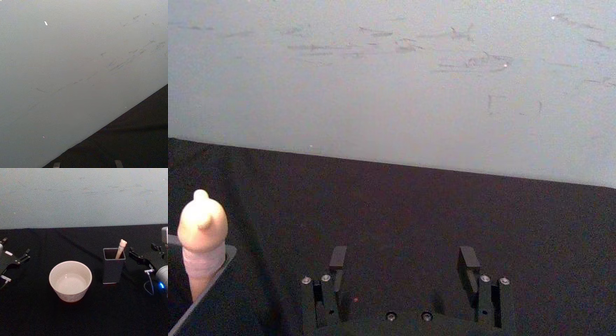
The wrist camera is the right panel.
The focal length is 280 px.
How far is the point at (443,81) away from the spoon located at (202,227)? Roughly 0.309 meters.
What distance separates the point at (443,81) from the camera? Roughly 0.347 meters.
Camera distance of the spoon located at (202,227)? Roughly 0.104 meters.
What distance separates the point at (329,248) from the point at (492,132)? Roughly 0.257 meters.
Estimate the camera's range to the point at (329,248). Roughly 0.286 meters.
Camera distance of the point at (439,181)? Roughly 0.384 meters.
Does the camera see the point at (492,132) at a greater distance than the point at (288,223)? Yes.
